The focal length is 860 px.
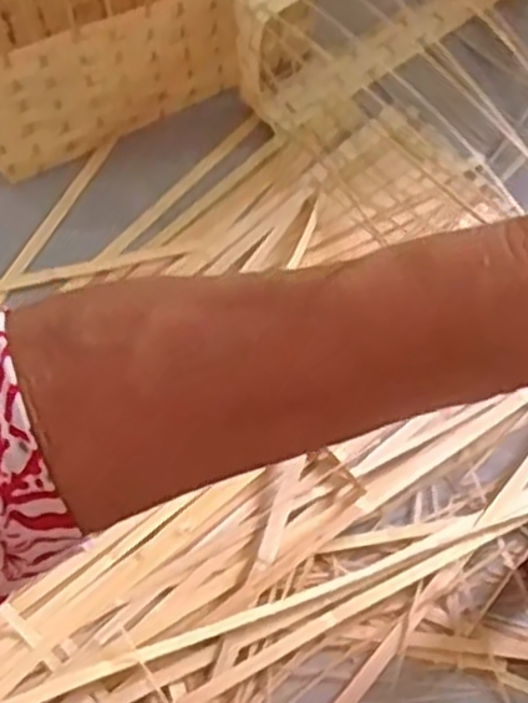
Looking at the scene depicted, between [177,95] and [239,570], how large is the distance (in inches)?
24.36

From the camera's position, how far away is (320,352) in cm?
21.5

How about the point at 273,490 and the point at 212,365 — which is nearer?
the point at 212,365

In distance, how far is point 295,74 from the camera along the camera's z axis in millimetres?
1155

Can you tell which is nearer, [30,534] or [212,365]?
[212,365]

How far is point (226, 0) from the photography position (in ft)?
3.377

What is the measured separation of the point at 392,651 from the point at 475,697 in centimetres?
8.8

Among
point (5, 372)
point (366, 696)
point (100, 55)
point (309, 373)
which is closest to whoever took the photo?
point (309, 373)

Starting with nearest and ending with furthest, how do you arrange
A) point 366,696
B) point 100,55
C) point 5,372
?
point 5,372
point 366,696
point 100,55

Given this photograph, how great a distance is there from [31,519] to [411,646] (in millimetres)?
649

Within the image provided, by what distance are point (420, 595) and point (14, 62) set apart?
0.707m

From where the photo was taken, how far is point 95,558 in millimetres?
842

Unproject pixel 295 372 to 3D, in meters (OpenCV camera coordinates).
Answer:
(0.008, 0.006, 0.219)

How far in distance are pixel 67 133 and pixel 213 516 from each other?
522mm

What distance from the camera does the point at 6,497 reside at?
0.819 ft

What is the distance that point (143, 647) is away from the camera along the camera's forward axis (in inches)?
31.54

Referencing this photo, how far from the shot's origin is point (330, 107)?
3.777 ft

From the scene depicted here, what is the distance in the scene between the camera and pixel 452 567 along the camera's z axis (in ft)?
2.779

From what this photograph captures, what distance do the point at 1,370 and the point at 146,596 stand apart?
623mm

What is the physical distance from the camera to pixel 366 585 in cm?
83.6

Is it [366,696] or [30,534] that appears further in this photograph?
[366,696]

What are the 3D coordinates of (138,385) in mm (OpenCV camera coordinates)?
(-34, 9, 234)

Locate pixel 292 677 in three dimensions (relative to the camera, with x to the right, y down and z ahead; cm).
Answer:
(2.8, 32.0, 81.5)
